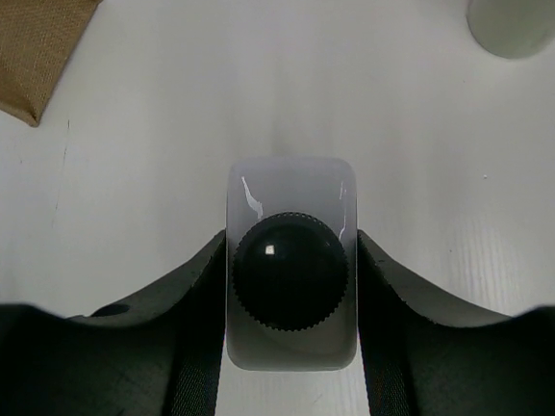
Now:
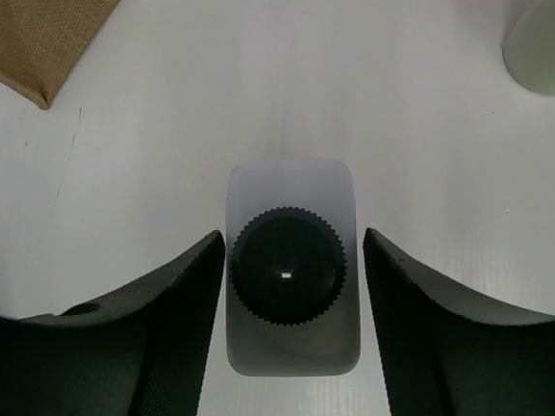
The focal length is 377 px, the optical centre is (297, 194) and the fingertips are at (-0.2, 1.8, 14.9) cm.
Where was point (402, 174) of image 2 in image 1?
[390, 156]
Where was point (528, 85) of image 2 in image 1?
[495, 50]
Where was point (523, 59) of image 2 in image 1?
[486, 26]
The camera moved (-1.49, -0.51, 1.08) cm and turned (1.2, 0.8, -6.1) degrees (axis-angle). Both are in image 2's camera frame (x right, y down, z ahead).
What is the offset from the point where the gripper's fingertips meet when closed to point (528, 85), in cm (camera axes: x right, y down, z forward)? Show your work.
Match in image 1: (495, 50)
Lens distortion: small
With the camera's turn undone = (495, 50) rotated by (-1.2, -0.8, 6.1) degrees = (500, 81)
Disparity in x = 500 - 528 = -28 px
Pixels from centre = 500 - 297 = 203 px
Depth = (focal length · move right - pixels from centre · move ahead) / disparity = (377 · (-1.49) - 203 · 1.08) / (-28) = (-561.73 - 219.24) / (-28) = -780.97 / (-28) = 27.9 cm
Right of the camera ≈ 17.3 cm
Down from the camera ≈ -8.2 cm
From the fingertips = (right, down, depth) - fingertips = (17.3, -8.2, 27.9) - (-0.2, 1.8, 14.9) = (17.5, -10.0, 13.0) cm
Between the fingers? no
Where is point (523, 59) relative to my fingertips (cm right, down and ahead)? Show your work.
Match in image 1: (486, 26)
Lens distortion: small
With the camera's turn undone = (486, 26) rotated by (-1.2, -0.8, 6.1) degrees = (494, 57)
Disparity in x = 494 - 523 = -29 px
Pixels from centre = 494 - 297 = 197 px
Depth = (focal length · move right - pixels from centre · move ahead) / disparity = (377 · (-1.49) - 197 · 1.08) / (-29) = (-561.73 - 212.76) / (-29) = -774.49 / (-29) = 26.7 cm
Right of the camera ≈ 16.2 cm
Down from the camera ≈ -9.7 cm
From the fingertips = (right, down, depth) - fingertips = (16.2, -9.7, 26.7) - (-0.2, 1.8, 14.9) = (16.4, -11.5, 11.8) cm
Between the fingers? no
